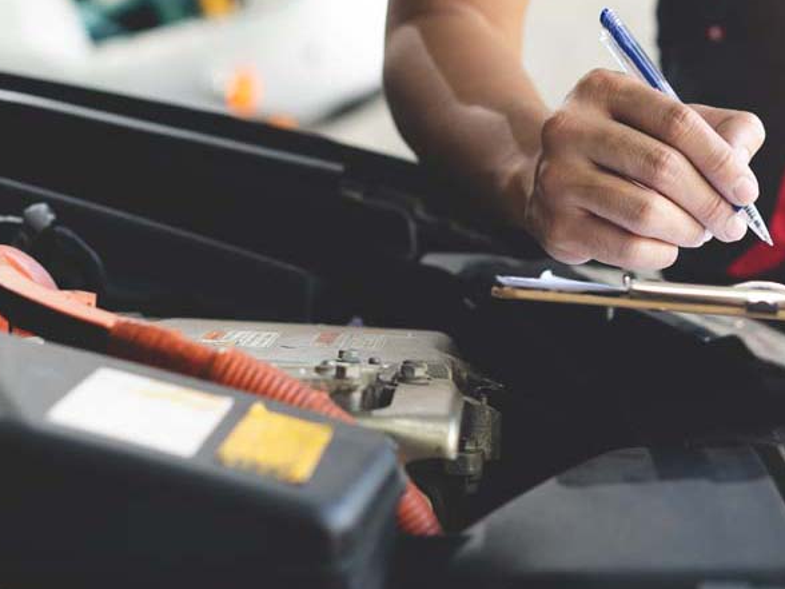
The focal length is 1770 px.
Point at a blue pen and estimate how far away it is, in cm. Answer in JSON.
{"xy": [657, 82], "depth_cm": 96.3}
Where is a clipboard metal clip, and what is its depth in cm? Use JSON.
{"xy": [758, 297], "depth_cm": 79.0}
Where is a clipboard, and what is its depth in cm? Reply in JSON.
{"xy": [760, 305], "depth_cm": 78.4}
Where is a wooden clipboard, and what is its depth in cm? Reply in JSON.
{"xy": [760, 314], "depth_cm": 78.9}
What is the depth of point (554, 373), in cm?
93.7
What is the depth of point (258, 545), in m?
0.620
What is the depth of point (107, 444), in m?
0.630
